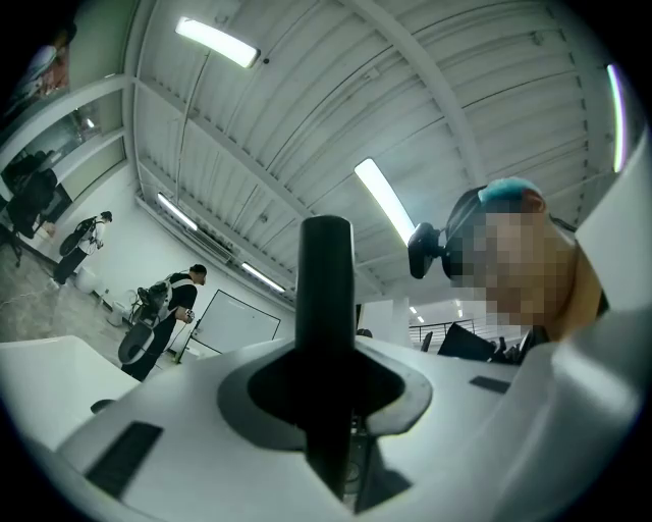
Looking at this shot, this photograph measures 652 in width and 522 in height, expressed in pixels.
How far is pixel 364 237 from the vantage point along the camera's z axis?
2.087 metres

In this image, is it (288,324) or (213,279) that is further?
(288,324)

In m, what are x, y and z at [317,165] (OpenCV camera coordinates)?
(-0.066, -0.999, 1.472)

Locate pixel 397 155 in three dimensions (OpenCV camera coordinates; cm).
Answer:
(68.4, -96.7, 117.4)

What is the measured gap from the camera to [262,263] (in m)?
3.061

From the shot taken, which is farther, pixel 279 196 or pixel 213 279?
pixel 213 279

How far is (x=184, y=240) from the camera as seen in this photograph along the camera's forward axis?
2.921m

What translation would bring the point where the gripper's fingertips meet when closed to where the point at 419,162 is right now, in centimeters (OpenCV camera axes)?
(88.3, -96.4, 104.4)

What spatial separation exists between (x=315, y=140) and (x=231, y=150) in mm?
949

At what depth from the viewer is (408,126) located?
37.46 inches

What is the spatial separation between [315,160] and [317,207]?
59.7 cm

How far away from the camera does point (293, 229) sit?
2.348 meters

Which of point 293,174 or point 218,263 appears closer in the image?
point 293,174

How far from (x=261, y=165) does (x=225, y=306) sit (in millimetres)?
2084

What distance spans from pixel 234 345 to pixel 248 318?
1.495ft

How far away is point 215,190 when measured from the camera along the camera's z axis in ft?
6.798

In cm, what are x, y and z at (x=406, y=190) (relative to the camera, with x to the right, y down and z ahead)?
(86.7, -73.0, 140.3)

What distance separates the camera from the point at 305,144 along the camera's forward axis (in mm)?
1315

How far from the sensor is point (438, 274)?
7.303ft

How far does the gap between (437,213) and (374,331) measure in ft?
7.513

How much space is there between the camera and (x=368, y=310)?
302.8cm

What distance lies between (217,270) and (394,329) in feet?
13.704

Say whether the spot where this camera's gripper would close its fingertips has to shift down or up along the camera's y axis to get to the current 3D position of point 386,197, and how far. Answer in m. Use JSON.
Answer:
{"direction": "up", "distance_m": 0.604}

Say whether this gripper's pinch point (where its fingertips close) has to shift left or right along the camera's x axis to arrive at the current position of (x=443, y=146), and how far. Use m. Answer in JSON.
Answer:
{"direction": "right", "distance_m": 1.048}

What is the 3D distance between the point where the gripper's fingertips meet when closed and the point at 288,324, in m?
4.814

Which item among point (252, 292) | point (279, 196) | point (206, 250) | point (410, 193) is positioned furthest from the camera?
point (252, 292)

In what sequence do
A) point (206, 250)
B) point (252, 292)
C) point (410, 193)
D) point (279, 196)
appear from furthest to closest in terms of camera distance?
point (252, 292) → point (206, 250) → point (279, 196) → point (410, 193)
